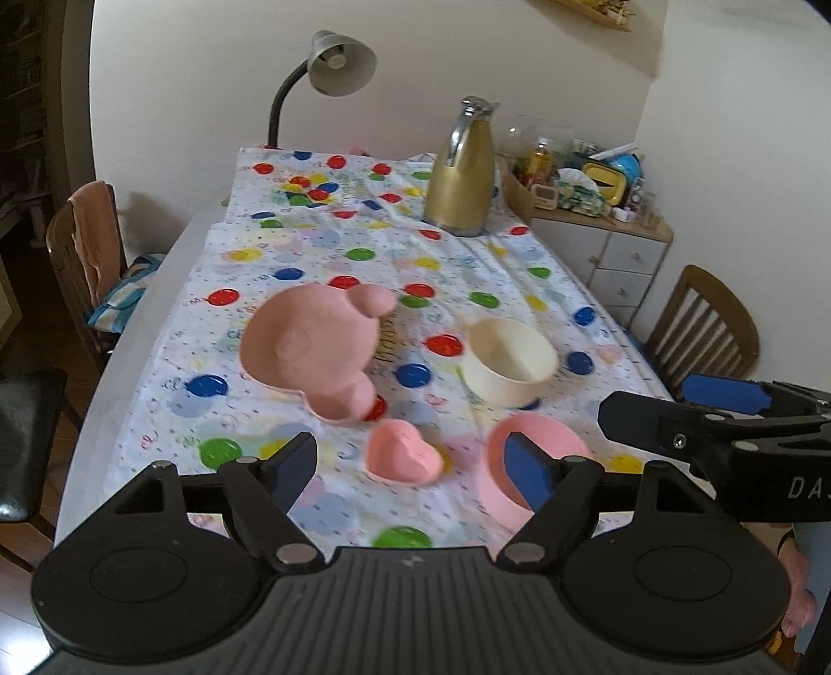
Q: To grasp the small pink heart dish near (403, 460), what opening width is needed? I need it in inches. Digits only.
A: 3.0
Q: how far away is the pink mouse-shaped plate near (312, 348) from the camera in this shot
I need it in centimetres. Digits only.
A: 47.0
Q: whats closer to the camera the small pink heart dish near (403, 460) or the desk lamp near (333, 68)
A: small pink heart dish
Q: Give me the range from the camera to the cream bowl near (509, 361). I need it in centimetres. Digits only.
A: 50.6
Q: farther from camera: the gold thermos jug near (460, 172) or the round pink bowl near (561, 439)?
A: gold thermos jug
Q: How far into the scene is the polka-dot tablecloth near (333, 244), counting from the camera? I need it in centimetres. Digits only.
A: 67.4
